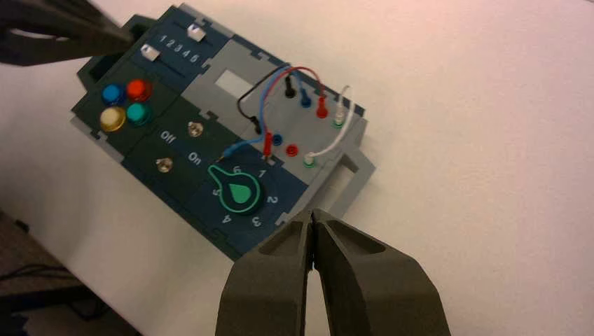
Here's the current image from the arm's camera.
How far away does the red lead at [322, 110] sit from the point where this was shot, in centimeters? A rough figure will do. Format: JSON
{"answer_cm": 33}
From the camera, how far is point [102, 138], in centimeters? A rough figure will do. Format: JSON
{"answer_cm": 36}
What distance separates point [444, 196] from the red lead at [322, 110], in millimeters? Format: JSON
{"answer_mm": 196}
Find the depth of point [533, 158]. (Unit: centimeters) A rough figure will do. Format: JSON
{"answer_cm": 38}
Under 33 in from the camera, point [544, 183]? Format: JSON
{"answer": true}
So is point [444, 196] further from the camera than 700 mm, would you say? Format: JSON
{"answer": false}
